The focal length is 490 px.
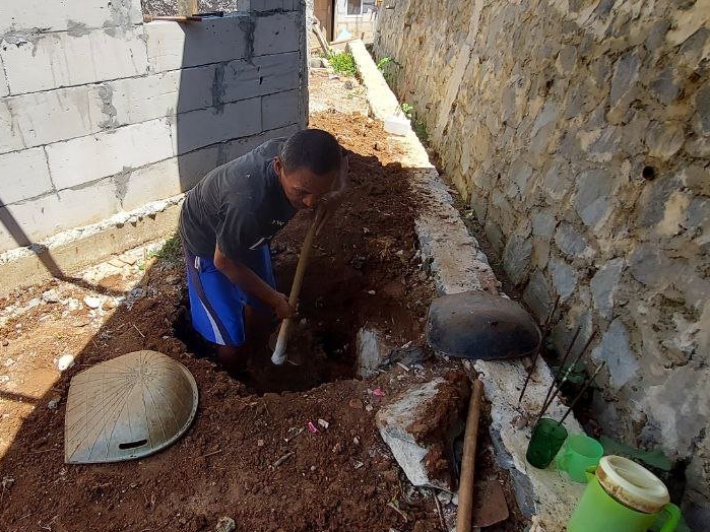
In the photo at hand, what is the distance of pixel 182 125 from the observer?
3.99m

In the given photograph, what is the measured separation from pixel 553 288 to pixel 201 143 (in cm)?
299

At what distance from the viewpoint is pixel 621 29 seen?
8.65 feet

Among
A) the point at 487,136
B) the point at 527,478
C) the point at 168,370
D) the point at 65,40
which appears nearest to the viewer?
the point at 527,478

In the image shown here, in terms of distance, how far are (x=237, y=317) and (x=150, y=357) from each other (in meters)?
0.81

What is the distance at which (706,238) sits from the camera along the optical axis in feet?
6.83

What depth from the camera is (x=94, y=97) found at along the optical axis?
10.9 feet

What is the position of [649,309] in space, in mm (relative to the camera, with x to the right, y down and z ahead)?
(1153, 170, 2321)

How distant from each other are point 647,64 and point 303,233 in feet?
8.42

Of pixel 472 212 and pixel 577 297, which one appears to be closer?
pixel 577 297

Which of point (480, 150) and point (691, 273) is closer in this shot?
point (691, 273)

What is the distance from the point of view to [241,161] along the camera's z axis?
2669 mm

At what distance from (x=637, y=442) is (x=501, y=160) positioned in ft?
6.68

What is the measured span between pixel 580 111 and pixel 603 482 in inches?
76.8

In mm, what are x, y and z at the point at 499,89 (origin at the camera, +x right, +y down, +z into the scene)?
(1022, -1347, 3999)

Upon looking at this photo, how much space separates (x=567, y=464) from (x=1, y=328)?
3354 millimetres

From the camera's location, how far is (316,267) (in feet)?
12.7

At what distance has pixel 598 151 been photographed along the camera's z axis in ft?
8.90

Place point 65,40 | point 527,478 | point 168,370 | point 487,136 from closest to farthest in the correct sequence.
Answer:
point 527,478
point 168,370
point 65,40
point 487,136

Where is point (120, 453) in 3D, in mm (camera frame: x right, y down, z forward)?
(-1113, 881, 2149)

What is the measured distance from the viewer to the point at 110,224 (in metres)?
3.75

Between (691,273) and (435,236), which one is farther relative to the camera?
(435,236)

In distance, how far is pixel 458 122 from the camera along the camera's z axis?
4937 mm
